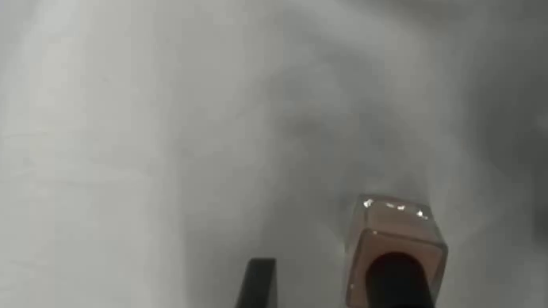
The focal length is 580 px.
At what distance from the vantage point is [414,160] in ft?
0.656

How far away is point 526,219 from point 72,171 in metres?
0.164

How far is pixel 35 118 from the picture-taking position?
0.217 meters

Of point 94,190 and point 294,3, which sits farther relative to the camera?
point 94,190

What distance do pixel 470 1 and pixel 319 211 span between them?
8.7 centimetres

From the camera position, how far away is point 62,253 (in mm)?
226

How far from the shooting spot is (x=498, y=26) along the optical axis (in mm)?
188

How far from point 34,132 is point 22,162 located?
13 millimetres

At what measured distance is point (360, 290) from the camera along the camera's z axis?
0.168 meters

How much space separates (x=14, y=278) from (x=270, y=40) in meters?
0.135

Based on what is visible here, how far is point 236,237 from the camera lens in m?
0.215

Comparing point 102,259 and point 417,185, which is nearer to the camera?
point 417,185

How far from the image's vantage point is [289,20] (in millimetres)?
198

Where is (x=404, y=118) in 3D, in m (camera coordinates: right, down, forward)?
(0.045, -0.012, 0.198)

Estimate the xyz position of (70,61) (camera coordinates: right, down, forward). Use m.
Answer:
(-0.070, -0.032, 0.212)

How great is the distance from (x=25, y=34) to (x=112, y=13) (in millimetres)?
31

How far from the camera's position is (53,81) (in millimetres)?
214

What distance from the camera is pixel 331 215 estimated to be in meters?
0.208

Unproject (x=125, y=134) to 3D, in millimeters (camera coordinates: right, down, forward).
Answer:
(-52, -7, 214)

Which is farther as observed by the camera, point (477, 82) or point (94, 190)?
point (94, 190)

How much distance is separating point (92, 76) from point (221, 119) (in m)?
0.047
